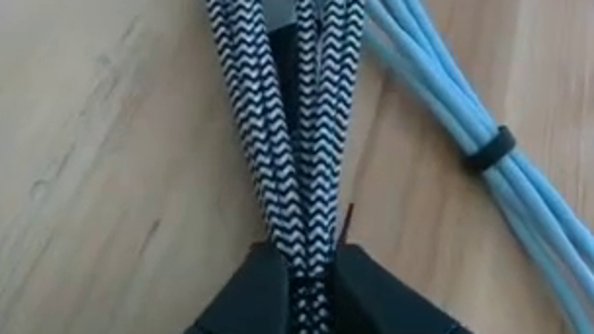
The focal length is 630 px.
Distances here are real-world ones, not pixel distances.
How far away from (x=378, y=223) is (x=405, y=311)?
2.5cm

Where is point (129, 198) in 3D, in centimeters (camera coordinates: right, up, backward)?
(-2.3, -0.4, -8.5)

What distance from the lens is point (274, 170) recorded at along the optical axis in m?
0.09

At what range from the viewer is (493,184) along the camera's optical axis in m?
0.12

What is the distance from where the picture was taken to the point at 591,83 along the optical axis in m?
0.14

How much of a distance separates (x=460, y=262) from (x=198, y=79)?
0.05 metres

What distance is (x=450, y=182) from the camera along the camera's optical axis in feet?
0.37

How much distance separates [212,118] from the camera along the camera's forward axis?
0.10m

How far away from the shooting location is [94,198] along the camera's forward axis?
8.3 centimetres

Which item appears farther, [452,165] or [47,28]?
[452,165]

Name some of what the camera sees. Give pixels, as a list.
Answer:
- light-blue cable [524,211]
- black-and-white braided cable [290,47]

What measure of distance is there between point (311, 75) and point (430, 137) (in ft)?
0.10

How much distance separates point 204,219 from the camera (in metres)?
0.09

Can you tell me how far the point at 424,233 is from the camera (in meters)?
0.11

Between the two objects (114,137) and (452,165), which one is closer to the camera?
(114,137)

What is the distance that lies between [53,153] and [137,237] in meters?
0.02

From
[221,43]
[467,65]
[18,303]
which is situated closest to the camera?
[18,303]

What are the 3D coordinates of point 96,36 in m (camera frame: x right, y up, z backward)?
(-0.030, 0.019, -0.091)
